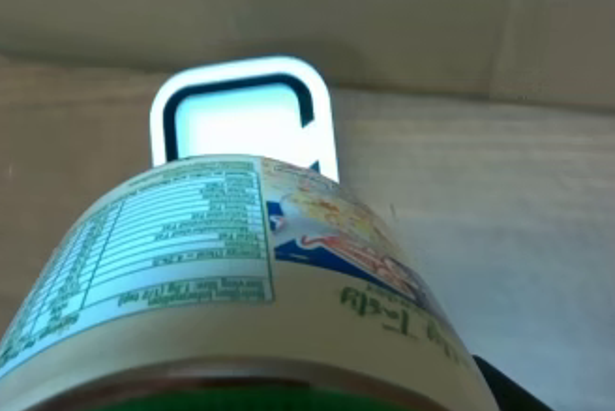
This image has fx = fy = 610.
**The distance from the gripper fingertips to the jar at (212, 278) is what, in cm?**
3.1 centimetres.

